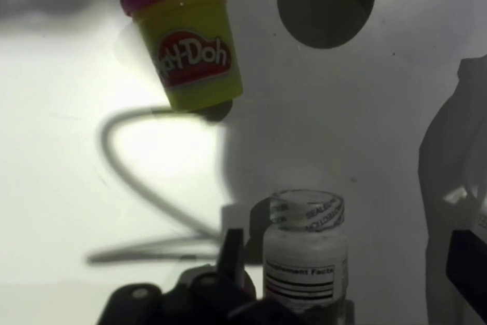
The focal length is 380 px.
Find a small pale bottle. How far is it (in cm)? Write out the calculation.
Location: (305, 250)
Endpoints: (262, 259), (347, 259)
Apparent size = 347 - 262 = 85 px
Real size: about 4.3 cm
Depth = focal length * real size / apparent size = 380 * 4.3 / 85 = 19.2 cm
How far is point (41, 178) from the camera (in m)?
0.22
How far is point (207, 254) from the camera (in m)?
0.23
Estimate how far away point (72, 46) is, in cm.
20.3
